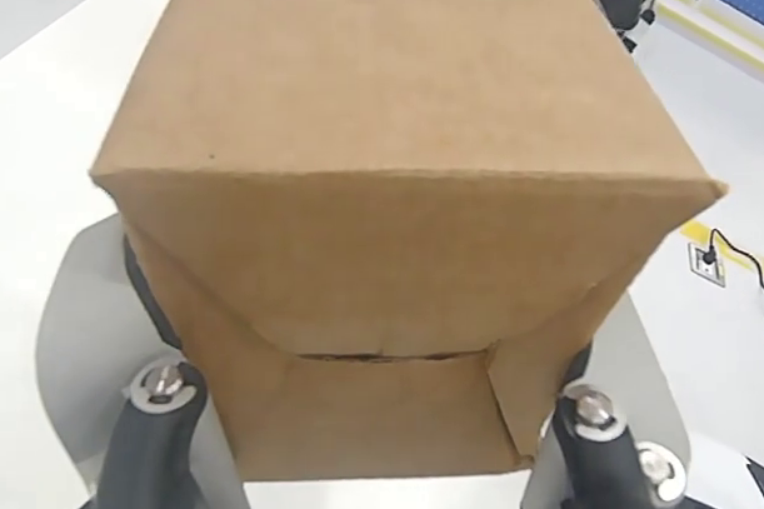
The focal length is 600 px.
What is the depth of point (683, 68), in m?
2.56
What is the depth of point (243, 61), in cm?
7.7
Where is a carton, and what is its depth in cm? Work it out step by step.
Position in the image: (390, 140)
Edge pixels: (118, 208), (679, 226)
Size in pixels = sqrt((679 - 118)^2 + (226 - 208)^2) = 561 px
Actual size: about 6.6 cm
Depth = focal length * actual size / size in pixels = 600 * 6.6 / 561 = 7.1 cm
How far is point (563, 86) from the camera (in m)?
0.08
